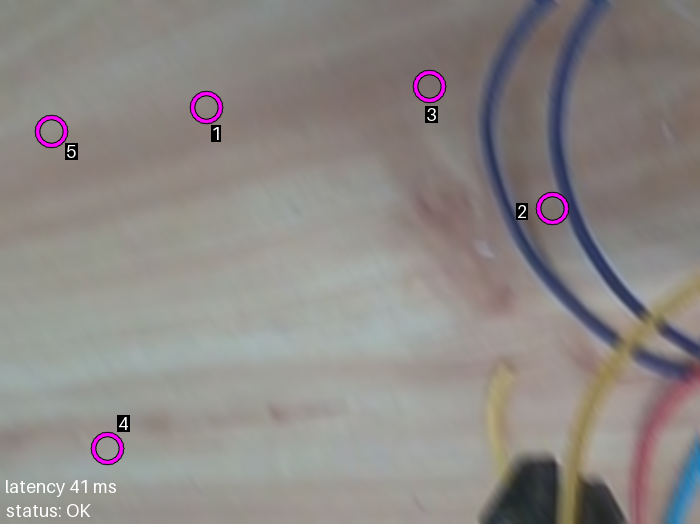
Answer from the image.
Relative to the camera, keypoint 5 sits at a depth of 223 mm.
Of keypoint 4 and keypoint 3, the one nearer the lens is keypoint 3.
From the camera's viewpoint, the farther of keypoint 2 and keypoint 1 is keypoint 1.
